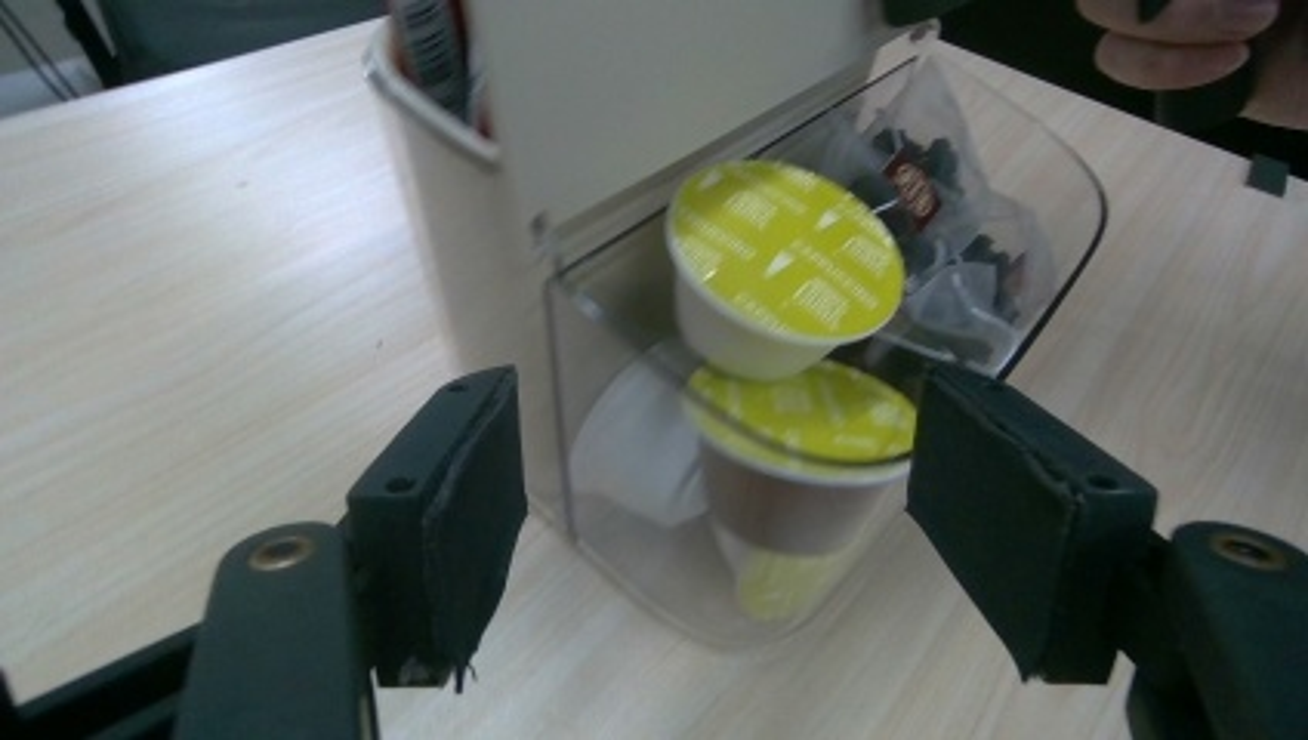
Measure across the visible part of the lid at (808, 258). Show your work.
Actual size ≈ 5.4 cm
Opposite edges: (674, 205), (898, 294)
Size in the image = √((898 − 674)² + (294 − 205)²) = 241 px
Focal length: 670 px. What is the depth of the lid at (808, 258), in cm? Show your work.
Depth = focal length × actual size ÷ size in the image = 670 × 5.4 ÷ 241 = 15.0 cm
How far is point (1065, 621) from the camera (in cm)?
6.9
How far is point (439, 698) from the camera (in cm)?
19.1
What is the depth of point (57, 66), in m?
1.067
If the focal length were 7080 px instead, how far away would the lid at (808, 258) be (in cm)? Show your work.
Depth = focal length × actual size ÷ size in the image = 7080 × 5.4 ÷ 241 = 158.6 cm
